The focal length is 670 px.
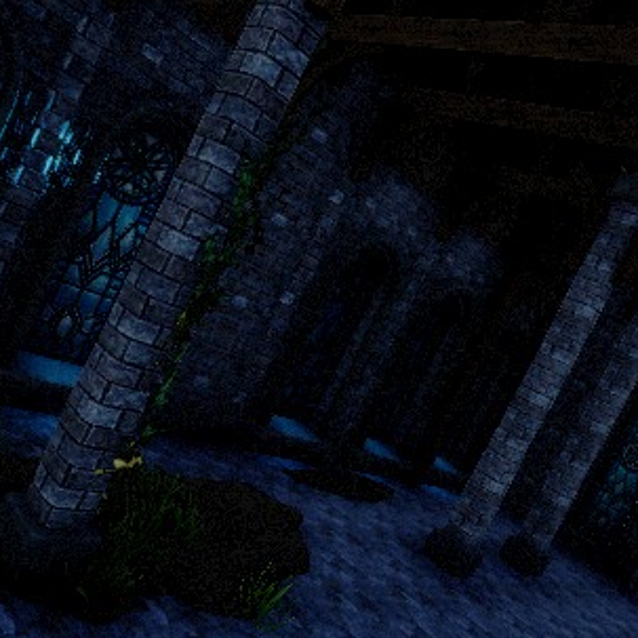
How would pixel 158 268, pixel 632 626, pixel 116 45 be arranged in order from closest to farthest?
pixel 158 268 → pixel 116 45 → pixel 632 626

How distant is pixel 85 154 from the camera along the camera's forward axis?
8571 mm

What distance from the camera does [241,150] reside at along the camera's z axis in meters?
5.50

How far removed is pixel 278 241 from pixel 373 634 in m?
6.18

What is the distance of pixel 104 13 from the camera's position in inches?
317

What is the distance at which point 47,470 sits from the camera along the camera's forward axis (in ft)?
18.8

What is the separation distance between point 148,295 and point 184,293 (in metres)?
0.32

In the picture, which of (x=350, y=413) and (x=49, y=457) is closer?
(x=49, y=457)

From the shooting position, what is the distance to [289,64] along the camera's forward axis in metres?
5.59

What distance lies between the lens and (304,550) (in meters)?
9.22

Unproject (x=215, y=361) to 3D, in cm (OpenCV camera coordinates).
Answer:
(-178, 71, 1128)

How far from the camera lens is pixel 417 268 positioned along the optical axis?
45.6 ft

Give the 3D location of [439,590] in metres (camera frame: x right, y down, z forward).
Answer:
(1.80, 4.15, 10.39)

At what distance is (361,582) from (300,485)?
3133 millimetres

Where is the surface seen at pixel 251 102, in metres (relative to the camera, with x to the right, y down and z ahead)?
(-0.57, -1.77, 5.48)

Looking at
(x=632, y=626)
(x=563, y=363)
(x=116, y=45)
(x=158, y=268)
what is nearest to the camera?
(x=158, y=268)

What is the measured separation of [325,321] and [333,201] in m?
2.65

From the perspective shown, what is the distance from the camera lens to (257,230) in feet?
35.7

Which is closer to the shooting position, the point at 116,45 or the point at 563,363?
the point at 116,45

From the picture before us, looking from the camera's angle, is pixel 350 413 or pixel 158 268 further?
pixel 350 413

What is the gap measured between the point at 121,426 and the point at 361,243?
24.2 feet

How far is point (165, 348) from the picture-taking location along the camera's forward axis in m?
5.77

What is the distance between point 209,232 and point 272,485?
6752mm
